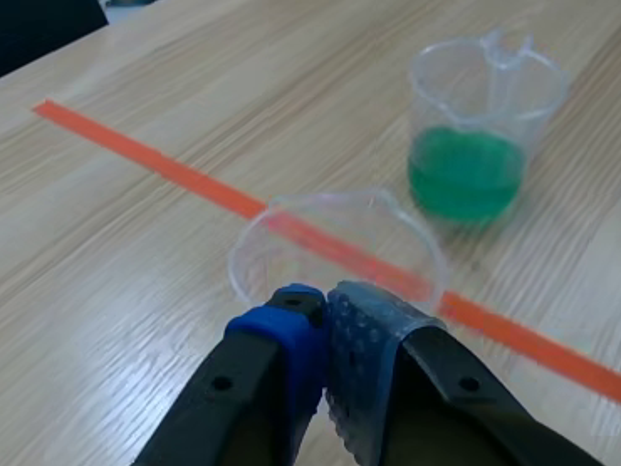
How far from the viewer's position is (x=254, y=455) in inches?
3.11

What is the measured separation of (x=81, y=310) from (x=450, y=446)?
32.6cm

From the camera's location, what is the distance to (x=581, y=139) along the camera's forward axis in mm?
518

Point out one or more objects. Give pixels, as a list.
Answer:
- empty clear beaker (339,247)

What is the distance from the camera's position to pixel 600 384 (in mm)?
346

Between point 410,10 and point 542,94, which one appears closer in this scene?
point 542,94

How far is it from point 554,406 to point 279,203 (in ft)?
0.692

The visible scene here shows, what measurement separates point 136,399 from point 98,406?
19mm

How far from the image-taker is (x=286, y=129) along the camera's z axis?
1.681 ft

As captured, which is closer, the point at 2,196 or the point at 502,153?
the point at 502,153

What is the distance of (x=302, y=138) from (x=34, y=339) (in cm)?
24.9

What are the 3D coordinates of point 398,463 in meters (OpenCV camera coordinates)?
(0.012, 0.032, 0.088)

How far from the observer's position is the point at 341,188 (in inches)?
18.15

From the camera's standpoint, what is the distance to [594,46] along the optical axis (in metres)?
0.636

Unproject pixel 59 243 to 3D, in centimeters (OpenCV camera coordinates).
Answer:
(-15.8, 0.7, 40.6)

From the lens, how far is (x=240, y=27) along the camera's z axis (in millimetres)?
639

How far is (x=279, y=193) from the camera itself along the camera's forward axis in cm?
45.3

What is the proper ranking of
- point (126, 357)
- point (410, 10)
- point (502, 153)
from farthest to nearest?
point (410, 10) > point (502, 153) > point (126, 357)
